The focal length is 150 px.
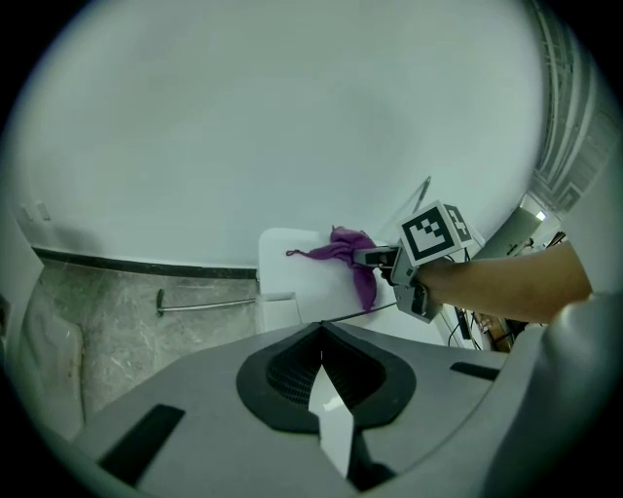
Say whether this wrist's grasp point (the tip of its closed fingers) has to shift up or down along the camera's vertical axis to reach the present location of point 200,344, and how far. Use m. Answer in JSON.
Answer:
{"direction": "down", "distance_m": 0.330}

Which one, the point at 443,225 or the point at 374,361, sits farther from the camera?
the point at 443,225

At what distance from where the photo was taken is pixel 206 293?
0.59 meters

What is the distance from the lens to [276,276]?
0.23 metres

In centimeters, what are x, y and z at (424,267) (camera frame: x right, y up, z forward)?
(14.8, -2.6, 17.5)

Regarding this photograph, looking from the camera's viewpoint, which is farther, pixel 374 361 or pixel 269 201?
pixel 269 201

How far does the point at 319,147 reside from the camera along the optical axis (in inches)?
14.97

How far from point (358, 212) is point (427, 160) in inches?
15.27

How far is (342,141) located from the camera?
0.38m

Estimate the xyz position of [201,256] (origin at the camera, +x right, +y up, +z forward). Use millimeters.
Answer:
(-496, -31, 540)

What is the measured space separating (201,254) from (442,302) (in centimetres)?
76.4

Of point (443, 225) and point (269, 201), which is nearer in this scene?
point (443, 225)

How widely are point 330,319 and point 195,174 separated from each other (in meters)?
0.50

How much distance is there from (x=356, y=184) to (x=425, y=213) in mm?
405

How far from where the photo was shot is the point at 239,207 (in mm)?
451

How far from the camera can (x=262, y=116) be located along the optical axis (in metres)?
0.28

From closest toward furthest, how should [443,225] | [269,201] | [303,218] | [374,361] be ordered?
[374,361], [443,225], [269,201], [303,218]

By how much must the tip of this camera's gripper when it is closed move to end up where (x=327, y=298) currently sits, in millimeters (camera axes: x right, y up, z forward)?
(11, -30, 133)

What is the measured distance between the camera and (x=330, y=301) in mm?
241

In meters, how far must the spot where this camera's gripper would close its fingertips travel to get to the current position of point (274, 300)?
0.12

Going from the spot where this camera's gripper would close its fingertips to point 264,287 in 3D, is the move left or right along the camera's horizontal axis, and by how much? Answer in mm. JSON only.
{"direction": "left", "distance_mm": 84}

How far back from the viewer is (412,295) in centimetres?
19.3

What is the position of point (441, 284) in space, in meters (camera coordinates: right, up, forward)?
(0.168, -0.048, 0.161)

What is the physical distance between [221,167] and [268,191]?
156 mm

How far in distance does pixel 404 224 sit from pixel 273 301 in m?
0.21

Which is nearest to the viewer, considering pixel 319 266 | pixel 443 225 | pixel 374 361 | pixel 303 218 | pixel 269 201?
pixel 374 361

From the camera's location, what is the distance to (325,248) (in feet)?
0.97
